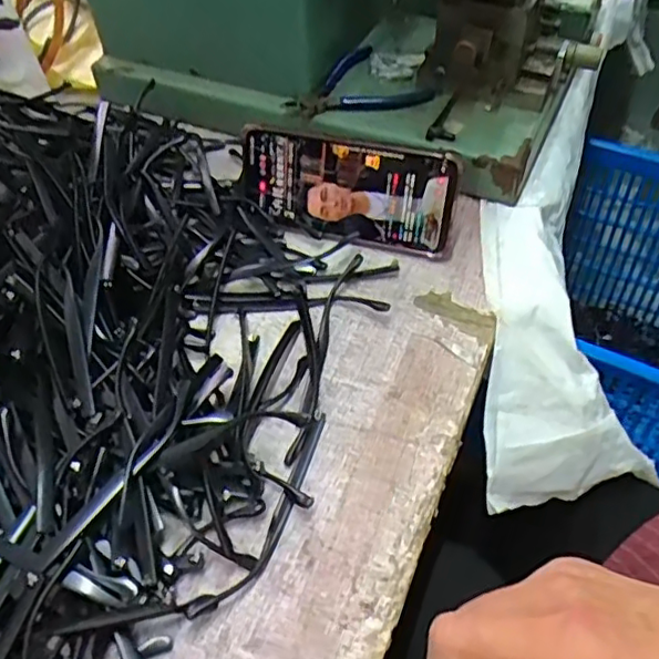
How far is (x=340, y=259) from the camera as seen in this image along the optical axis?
1.644 ft

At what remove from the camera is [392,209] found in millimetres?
489

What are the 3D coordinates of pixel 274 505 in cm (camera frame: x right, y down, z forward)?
(-3.2, 10.0, 37.8)

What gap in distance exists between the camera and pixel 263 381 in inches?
17.05

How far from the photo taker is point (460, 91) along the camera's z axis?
564mm

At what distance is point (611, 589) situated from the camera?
0.246 metres

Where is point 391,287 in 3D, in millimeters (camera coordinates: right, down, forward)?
(45, -31, 481)

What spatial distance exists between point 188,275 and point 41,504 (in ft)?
0.647

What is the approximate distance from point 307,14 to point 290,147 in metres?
0.119

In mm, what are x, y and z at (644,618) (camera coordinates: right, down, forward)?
(111, 102, 234)

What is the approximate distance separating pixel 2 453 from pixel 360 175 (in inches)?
11.64

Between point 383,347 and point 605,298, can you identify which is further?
point 605,298

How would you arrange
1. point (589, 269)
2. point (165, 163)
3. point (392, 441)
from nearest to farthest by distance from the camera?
point (392, 441)
point (165, 163)
point (589, 269)

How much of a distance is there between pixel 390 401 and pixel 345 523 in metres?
0.086

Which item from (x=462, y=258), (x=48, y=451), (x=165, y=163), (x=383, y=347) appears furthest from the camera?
(x=165, y=163)

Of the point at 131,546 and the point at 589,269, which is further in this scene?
the point at 589,269

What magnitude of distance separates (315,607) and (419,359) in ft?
0.563

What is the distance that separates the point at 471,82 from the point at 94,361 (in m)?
0.376

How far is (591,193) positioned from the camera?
3.996 ft

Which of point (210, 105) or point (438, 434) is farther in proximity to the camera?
point (210, 105)

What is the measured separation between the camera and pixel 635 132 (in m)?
1.778

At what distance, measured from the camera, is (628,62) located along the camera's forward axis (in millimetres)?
1284

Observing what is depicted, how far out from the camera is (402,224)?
0.493m
